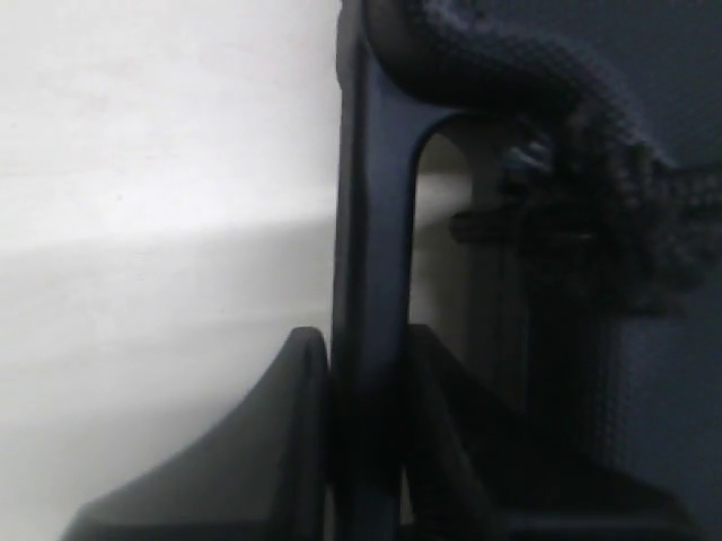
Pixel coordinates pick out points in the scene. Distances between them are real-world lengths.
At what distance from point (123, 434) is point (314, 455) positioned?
132mm

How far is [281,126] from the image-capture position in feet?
0.627

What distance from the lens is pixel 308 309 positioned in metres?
0.190

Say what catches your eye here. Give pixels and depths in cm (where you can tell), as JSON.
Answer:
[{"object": "braided cord", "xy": [496, 62]}, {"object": "bar", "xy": [367, 225], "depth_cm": 10.1}]

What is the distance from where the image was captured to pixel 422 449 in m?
0.081

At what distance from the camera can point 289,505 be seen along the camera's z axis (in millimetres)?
57

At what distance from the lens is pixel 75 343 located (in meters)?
0.186

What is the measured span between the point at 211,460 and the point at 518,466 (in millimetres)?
36

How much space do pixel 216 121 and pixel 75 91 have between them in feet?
0.156

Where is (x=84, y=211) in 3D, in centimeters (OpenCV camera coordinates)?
(-9.2, -1.1, 18.8)

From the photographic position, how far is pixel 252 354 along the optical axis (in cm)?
19.0

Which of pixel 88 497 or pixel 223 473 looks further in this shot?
pixel 88 497

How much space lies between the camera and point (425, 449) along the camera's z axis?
7.9 cm

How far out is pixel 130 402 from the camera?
18.7 centimetres

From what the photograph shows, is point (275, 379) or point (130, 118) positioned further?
point (130, 118)

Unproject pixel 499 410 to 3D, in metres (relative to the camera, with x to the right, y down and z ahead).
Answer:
(0.020, 0.023, 0.078)

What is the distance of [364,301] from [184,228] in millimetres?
108

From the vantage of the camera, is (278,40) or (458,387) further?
(278,40)
